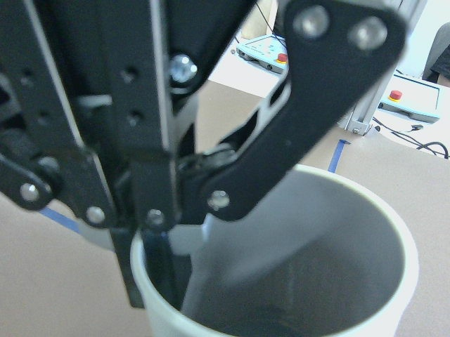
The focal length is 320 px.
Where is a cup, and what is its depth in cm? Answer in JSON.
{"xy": [319, 262], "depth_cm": 14.0}
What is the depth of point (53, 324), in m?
0.260
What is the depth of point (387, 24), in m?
0.055
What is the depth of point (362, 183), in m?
0.455
